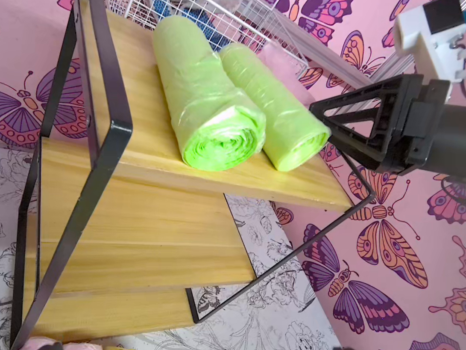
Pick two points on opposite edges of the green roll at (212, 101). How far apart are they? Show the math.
Actual size ≈ 12.8 cm
Edges: (185, 18), (233, 166)
Size in pixels = √((233 - 185)² + (166 - 18)²) = 156 px
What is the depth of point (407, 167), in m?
0.25
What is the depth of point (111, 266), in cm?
31.9
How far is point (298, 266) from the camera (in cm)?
81.8
